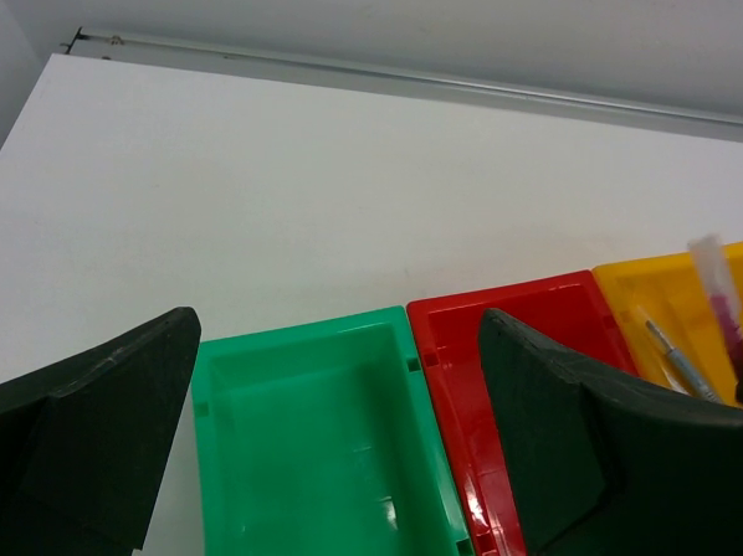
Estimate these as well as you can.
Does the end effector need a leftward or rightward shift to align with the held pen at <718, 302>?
right
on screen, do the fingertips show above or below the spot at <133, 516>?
above
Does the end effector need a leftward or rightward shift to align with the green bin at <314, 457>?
left
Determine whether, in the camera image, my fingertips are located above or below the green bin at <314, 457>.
above
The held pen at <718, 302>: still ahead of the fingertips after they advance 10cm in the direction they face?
no
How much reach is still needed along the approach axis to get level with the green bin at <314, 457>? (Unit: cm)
1.6
